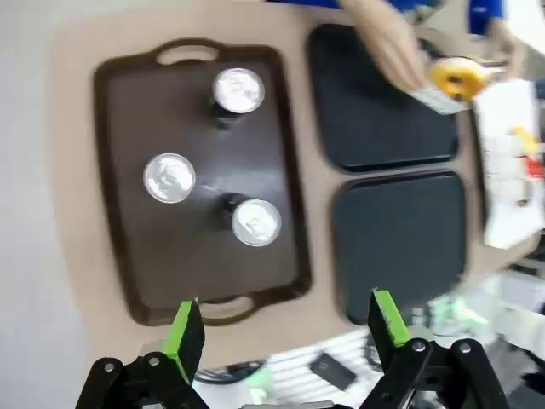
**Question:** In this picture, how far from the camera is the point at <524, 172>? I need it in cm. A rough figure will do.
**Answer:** About 58 centimetres

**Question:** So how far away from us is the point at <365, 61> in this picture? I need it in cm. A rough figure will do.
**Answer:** About 50 centimetres

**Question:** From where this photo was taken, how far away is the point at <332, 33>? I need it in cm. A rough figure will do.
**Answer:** About 48 centimetres

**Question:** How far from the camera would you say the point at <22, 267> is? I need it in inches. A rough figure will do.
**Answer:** About 15 inches

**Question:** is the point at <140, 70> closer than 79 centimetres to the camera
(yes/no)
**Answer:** Yes

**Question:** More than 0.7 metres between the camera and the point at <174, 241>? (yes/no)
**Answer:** No

